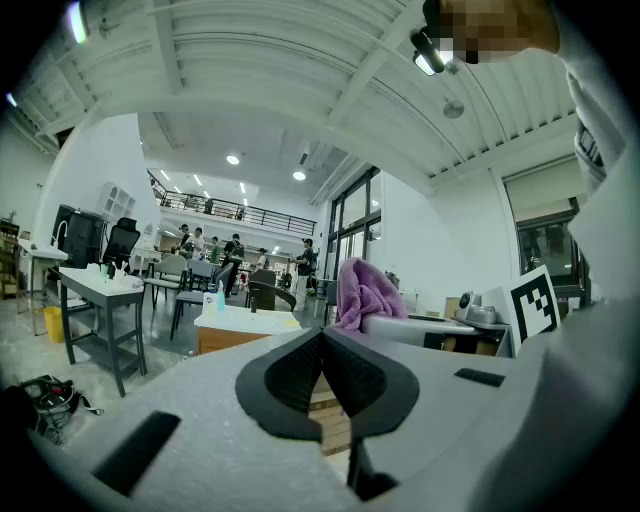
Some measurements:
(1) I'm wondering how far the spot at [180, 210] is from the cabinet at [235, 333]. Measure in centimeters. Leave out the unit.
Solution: 694.7
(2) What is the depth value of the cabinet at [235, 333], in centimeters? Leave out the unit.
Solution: 70.7
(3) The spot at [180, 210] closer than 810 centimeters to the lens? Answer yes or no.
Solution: Yes.
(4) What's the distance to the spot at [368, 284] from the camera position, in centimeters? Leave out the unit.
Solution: 16.8
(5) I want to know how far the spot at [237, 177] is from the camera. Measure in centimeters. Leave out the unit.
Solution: 538.7
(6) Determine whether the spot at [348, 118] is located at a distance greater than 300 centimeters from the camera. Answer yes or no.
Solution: No.
